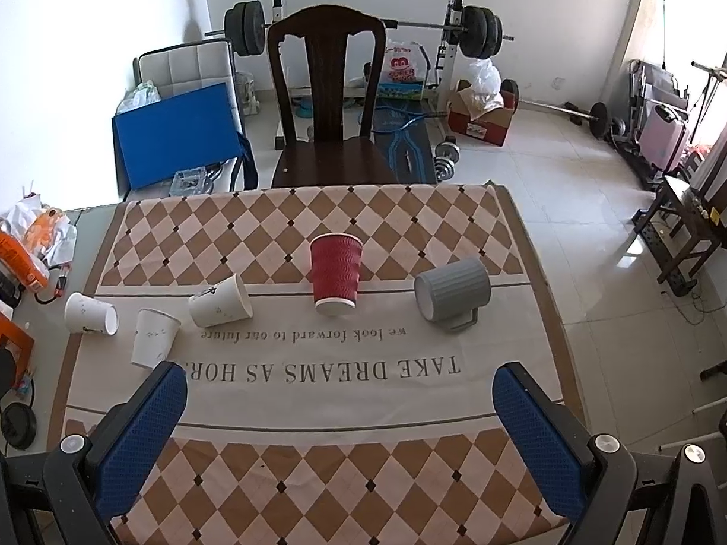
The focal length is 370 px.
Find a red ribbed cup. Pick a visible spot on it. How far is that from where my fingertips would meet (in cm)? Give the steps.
Where the fingertips would meet: at (342, 361), depth ≈ 12.9 cm
Red ribbed cup: at (337, 254), depth ≈ 57.7 cm
Ahead = object depth − fingertip depth = 57.7 − 12.9 = 44.8 cm
Right of the fingertips ≈ -0.4 cm
Down from the fingertips ≈ -4.6 cm
Straight-line distance = √(ahead² + right² + down²) = √(44.8² + (-0.4)² + (-4.6)²) = 45.0 cm
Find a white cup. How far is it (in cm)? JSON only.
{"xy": [156, 332], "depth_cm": 51.2}
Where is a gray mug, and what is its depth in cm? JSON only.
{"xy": [449, 294], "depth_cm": 53.8}
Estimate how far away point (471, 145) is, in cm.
211.8
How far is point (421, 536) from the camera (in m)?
0.387
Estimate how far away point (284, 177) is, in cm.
131.3
